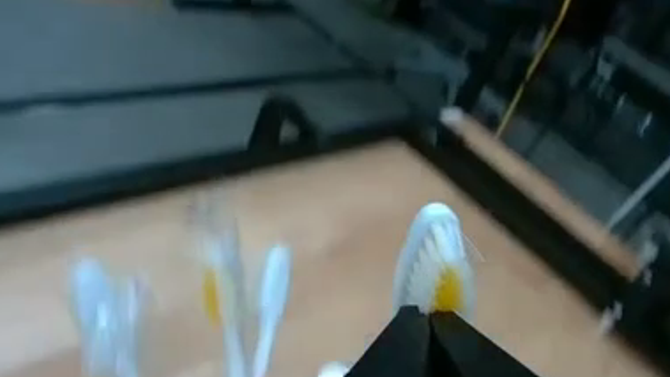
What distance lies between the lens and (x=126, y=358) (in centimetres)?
34.2

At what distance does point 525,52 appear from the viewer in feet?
8.112

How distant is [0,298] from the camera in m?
0.344

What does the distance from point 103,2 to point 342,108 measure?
1125 mm

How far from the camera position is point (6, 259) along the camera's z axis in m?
0.367

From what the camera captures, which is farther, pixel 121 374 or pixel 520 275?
pixel 520 275

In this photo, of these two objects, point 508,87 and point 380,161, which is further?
point 508,87

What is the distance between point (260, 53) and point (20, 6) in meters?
0.987

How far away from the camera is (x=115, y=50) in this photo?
2332mm

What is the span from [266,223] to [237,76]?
6.999ft

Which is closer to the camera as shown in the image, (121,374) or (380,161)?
(121,374)

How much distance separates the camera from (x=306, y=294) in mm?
438

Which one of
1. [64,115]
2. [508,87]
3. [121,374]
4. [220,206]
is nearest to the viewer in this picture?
[121,374]

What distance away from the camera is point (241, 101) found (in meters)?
2.382

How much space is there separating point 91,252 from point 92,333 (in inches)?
2.71

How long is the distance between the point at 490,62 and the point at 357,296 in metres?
1.910

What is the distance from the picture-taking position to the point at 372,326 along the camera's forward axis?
0.437 meters

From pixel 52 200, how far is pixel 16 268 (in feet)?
0.179

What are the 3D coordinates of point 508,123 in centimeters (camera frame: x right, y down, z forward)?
(76.1, -28.4, 249.3)

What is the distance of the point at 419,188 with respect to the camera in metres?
0.627

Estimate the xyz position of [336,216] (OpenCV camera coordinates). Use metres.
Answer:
(0.002, 0.027, 0.531)

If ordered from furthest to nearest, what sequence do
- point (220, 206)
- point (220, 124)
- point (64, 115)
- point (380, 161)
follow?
1. point (220, 124)
2. point (64, 115)
3. point (380, 161)
4. point (220, 206)

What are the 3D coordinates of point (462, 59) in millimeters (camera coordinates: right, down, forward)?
(769, -770, 3463)
